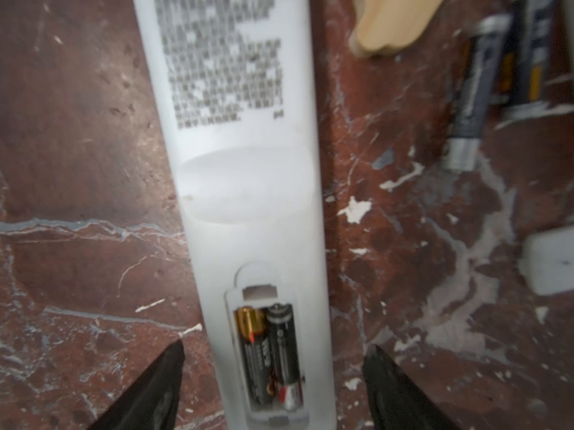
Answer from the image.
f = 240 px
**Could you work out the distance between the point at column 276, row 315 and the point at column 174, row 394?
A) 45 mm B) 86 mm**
A

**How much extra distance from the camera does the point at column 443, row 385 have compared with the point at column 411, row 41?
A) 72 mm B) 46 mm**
B

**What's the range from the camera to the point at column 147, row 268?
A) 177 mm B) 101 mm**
B

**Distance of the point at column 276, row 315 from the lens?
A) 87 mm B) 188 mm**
A

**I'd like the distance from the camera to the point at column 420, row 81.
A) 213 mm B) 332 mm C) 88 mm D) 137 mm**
C

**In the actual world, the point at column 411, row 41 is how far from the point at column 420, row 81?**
15 mm

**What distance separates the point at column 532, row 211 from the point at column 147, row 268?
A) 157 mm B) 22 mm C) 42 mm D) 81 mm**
A

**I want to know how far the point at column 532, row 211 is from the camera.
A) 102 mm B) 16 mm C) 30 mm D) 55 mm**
A

